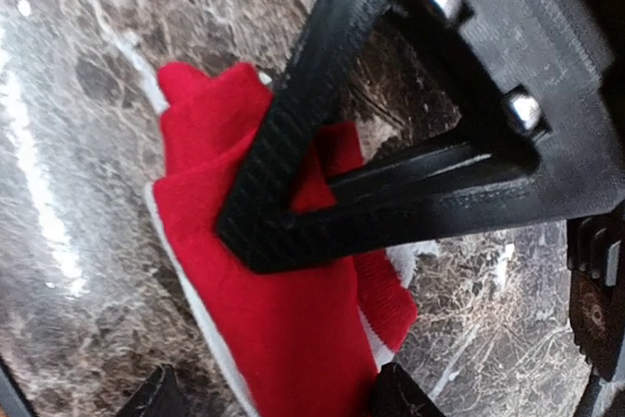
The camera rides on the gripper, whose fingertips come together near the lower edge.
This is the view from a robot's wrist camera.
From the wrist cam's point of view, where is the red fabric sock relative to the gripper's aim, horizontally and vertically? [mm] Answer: 7 right, then 26 up
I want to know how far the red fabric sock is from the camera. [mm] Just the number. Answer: 83
